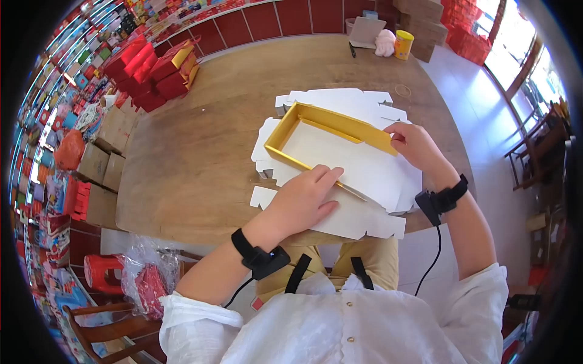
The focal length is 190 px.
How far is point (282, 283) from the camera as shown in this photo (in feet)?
1.461

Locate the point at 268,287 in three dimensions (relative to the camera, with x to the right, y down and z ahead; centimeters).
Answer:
(-6.8, 28.0, 44.8)

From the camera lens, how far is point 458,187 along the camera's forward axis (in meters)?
0.208

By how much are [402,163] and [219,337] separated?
449 mm

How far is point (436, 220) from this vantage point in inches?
10.46

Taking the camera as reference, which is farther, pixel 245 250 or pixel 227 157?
pixel 227 157

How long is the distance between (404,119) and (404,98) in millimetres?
134

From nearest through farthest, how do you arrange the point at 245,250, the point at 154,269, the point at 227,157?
the point at 245,250 < the point at 227,157 < the point at 154,269

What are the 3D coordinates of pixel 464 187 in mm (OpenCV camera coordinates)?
(275, 5, 206)

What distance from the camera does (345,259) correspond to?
54.8 cm

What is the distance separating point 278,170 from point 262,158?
50 mm

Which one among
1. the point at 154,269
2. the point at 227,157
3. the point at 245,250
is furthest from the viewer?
the point at 154,269

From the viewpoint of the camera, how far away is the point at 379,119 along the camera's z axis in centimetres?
39.9

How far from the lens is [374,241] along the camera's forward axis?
53.8 cm

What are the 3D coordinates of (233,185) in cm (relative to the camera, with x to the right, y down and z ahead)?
(-14.8, 0.2, 44.3)

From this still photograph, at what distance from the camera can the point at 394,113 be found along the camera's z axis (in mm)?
402

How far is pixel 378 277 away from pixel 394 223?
0.226 m

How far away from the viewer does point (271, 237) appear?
0.260 m

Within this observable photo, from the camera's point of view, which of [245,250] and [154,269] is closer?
[245,250]

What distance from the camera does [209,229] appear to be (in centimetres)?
41.6

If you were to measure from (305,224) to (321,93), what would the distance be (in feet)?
1.168

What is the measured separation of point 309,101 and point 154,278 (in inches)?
36.53
